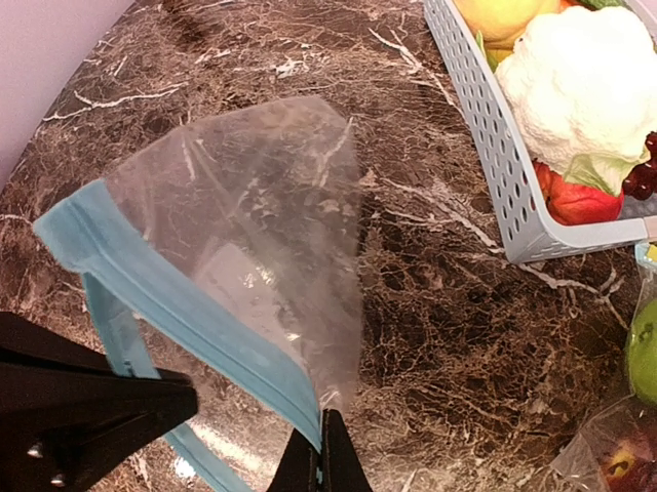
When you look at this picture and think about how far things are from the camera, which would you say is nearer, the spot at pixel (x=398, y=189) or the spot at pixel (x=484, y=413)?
the spot at pixel (x=484, y=413)

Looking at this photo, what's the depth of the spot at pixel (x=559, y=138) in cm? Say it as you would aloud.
fourteen centimetres

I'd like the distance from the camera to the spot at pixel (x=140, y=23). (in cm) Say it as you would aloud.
forty-two centimetres

